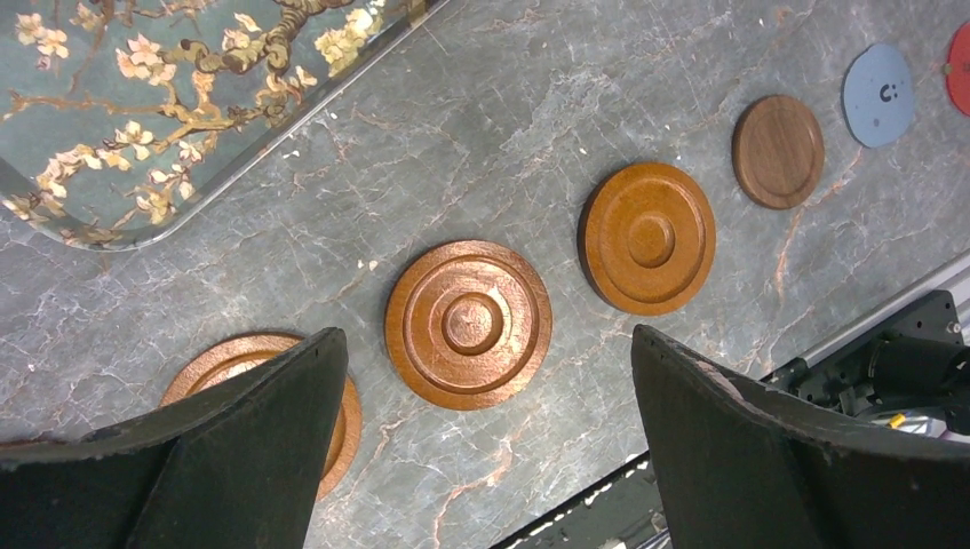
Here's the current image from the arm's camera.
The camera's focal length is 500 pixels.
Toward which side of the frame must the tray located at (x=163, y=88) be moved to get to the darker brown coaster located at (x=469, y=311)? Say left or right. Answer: right
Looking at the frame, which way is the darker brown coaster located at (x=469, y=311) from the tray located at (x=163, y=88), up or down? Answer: down
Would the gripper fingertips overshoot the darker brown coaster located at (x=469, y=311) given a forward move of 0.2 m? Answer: yes
